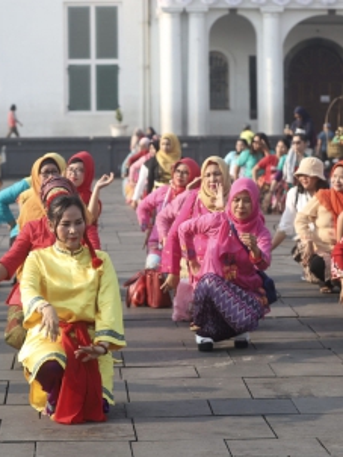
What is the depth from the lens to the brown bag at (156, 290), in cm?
1135.2
